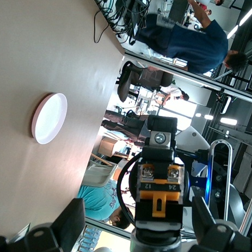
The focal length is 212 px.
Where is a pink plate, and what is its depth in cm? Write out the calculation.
Position in the image: (49, 118)
Opposite edges: (38, 143), (59, 93)
Span in pixels = sqrt((59 - 38)**2 + (143 - 93)**2) = 54 px
Actual span ~ 17.6 cm
Distance = focal length * actual span / span in pixels = 212 * 17.6 / 54 = 69.1 cm
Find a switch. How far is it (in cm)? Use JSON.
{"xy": [160, 197], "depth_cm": 13.7}
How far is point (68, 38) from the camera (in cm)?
66.7
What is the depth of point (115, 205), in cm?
202.6
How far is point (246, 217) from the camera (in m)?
1.35
